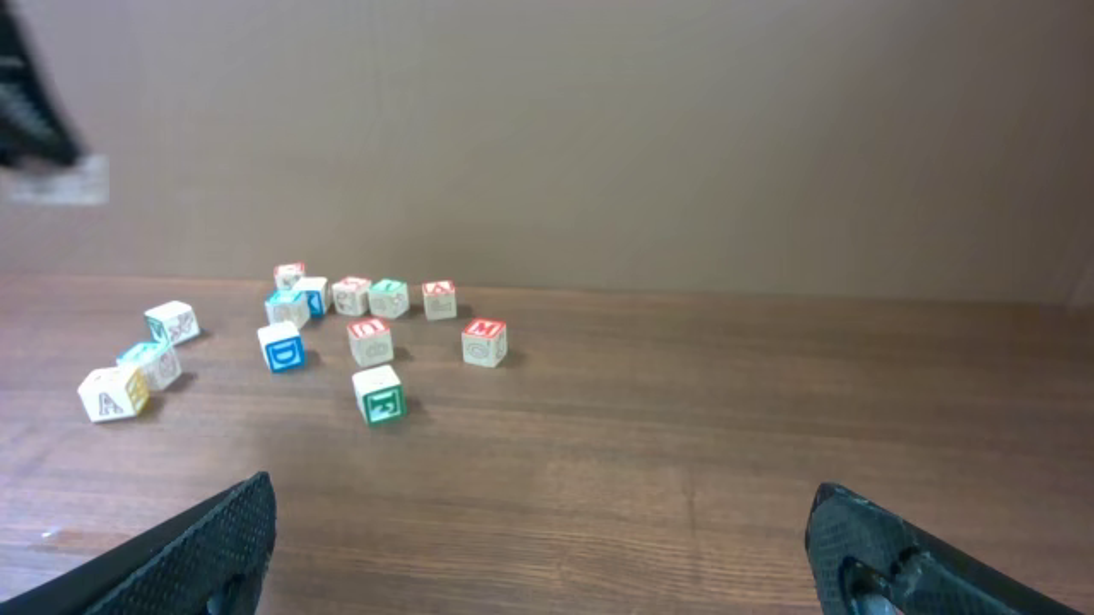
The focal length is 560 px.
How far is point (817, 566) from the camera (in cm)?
9.2
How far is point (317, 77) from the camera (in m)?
0.559
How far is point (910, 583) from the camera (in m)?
0.070
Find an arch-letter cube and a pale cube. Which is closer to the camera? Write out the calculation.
Arch-letter cube: pixel (484, 333), depth ≈ 48.0 cm
Pale cube: pixel (111, 392), depth ≈ 40.8 cm
Comparison: 40.8 < 48.0
Answer: pale cube
